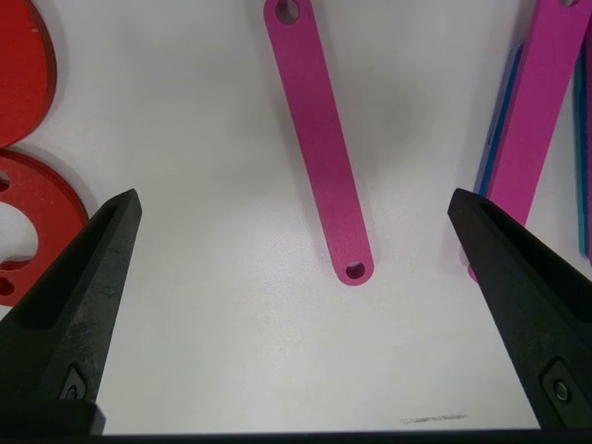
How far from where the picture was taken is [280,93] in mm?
161

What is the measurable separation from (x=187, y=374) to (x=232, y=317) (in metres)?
0.043

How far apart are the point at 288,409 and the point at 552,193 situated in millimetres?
175

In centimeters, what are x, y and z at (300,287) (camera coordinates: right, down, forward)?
(0.2, 3.2, 19.6)

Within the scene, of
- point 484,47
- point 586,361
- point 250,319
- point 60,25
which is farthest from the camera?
point 250,319

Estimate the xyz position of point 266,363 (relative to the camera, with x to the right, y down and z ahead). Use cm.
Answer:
(-1.6, 7.5, 21.0)

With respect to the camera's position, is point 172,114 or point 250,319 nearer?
point 172,114

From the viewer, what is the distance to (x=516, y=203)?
7.16 inches

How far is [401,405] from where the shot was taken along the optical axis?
0.233m

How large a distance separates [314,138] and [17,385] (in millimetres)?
130

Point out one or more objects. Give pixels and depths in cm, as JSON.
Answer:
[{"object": "single pink bar", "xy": [317, 142], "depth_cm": 16.4}]

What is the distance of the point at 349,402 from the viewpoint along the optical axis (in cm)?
22.7

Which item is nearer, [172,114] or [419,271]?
[172,114]

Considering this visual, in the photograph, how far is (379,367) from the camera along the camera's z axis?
0.220m

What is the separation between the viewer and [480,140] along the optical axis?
0.179 m

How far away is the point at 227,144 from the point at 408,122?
0.077m

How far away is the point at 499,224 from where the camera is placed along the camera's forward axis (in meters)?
0.106

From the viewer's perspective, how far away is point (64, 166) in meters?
0.160
